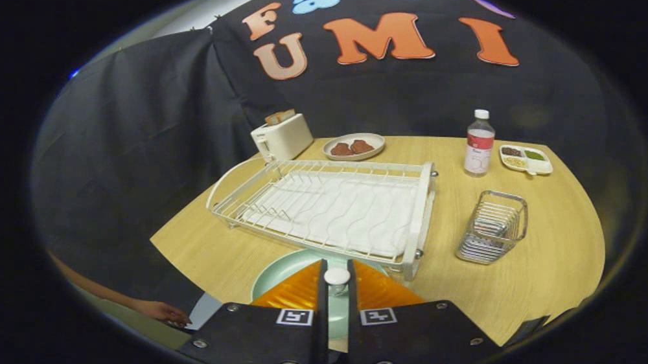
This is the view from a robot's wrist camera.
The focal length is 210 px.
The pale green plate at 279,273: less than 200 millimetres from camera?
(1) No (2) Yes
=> 1
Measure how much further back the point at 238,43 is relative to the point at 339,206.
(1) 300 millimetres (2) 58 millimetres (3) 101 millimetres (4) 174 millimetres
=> 1
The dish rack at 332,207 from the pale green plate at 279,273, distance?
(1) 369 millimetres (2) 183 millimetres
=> 2
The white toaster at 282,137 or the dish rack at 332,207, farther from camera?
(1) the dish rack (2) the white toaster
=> 2
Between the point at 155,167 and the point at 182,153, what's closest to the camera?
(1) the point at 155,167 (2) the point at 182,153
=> 1
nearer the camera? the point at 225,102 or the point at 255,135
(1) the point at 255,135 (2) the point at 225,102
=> 1
